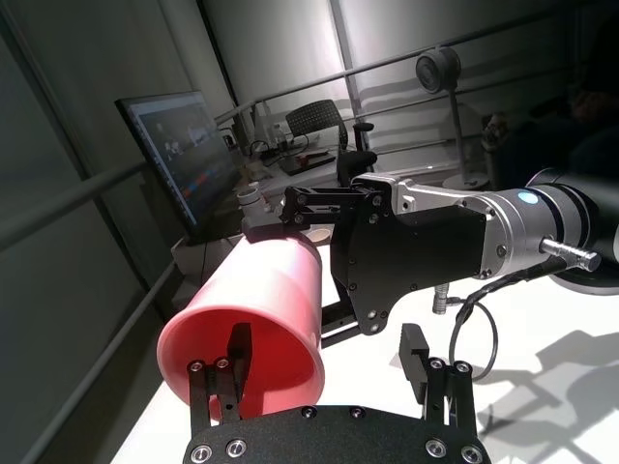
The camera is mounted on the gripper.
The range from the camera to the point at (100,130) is 1.380 m.
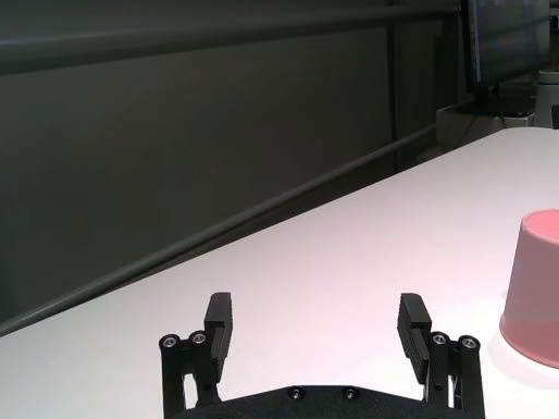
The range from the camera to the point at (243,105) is 1.019 m.
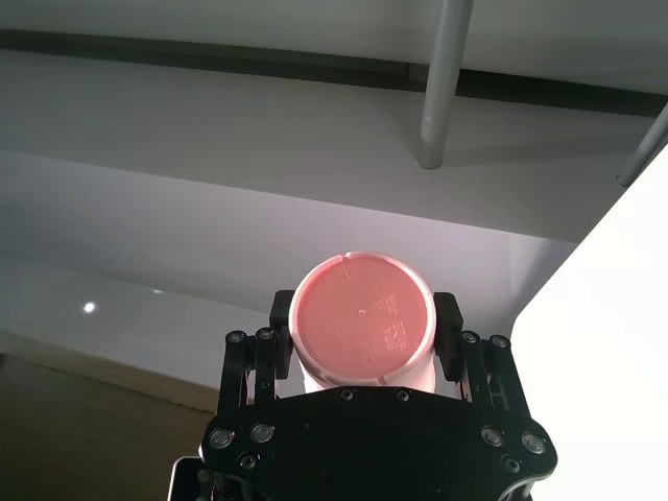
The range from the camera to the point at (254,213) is 0.801 m.
